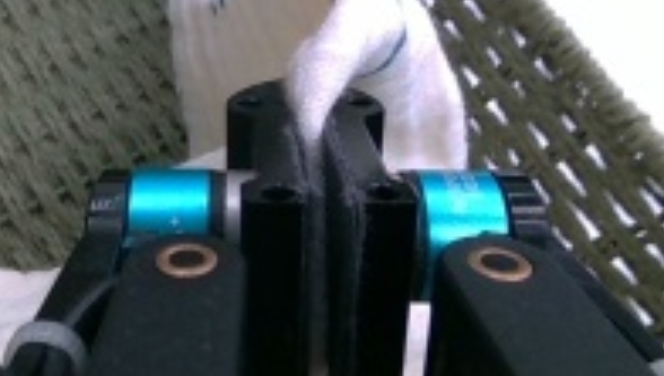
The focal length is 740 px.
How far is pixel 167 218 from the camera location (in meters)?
0.083

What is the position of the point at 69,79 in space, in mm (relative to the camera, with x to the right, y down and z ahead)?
(-95, -39, 254)

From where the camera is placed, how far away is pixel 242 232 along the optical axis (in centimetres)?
8.2

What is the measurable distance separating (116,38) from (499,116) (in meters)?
0.143

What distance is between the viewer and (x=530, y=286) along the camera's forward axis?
73 millimetres

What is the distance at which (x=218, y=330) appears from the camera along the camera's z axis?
6.3 cm

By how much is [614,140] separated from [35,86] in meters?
0.184

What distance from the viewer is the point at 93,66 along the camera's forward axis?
0.852 ft

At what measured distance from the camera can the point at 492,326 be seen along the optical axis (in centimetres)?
6.7

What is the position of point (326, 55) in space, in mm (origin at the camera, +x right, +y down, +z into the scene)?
(-1, -20, 108)

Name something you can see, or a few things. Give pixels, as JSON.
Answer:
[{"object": "cloth", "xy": [347, 42]}]

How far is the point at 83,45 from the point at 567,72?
167 mm

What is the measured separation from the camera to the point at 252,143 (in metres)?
0.093

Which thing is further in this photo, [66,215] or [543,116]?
[66,215]

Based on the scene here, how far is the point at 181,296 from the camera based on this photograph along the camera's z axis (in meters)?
0.067

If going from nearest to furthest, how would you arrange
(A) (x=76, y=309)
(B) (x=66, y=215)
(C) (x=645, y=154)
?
(A) (x=76, y=309) → (C) (x=645, y=154) → (B) (x=66, y=215)

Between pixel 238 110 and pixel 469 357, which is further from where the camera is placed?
pixel 238 110

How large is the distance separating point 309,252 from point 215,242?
0.63 inches
